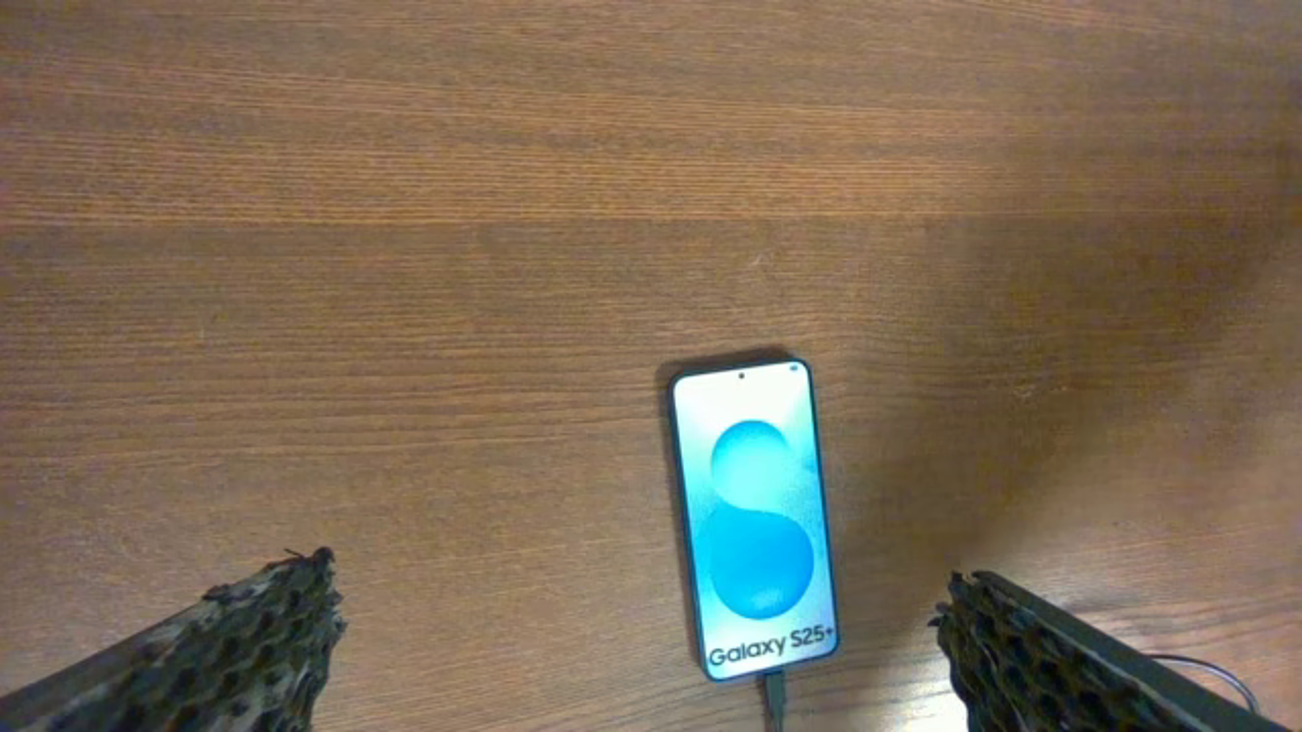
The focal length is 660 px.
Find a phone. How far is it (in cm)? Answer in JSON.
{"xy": [743, 417], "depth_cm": 33.1}
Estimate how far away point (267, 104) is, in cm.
28.9
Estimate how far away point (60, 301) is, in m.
0.271
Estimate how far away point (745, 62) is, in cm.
34.3
